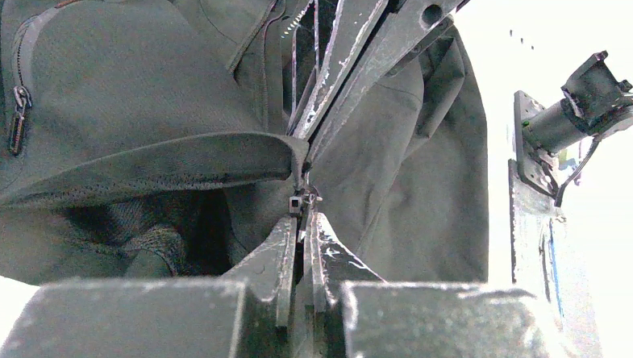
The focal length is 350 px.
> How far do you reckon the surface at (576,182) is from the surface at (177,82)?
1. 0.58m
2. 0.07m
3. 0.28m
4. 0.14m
1.
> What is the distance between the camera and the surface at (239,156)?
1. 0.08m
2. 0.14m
2.
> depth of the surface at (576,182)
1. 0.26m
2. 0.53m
2.
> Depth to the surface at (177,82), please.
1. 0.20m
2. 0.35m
1.
